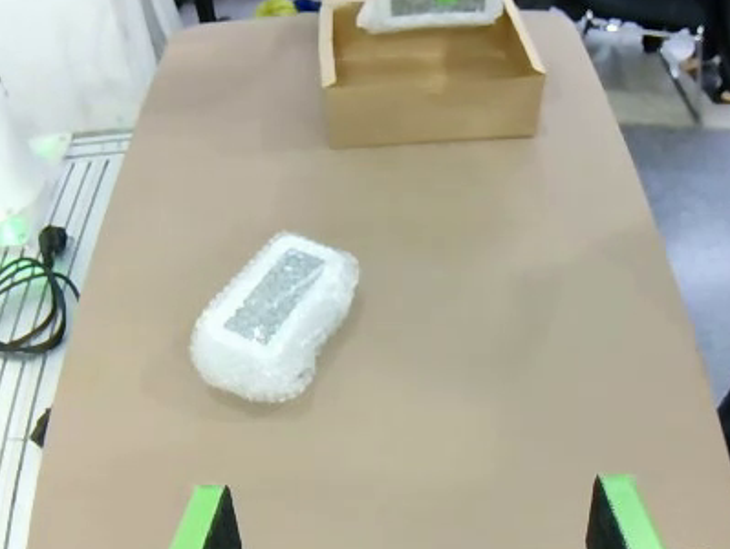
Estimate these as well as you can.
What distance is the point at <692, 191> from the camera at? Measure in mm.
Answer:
1945 mm
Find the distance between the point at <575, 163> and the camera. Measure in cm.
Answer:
72.2 cm
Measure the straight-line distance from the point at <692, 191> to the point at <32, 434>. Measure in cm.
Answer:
195.5 cm
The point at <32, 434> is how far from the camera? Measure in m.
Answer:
0.667 m
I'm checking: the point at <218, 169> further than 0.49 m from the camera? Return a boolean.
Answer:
true
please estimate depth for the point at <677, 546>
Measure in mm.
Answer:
452 mm
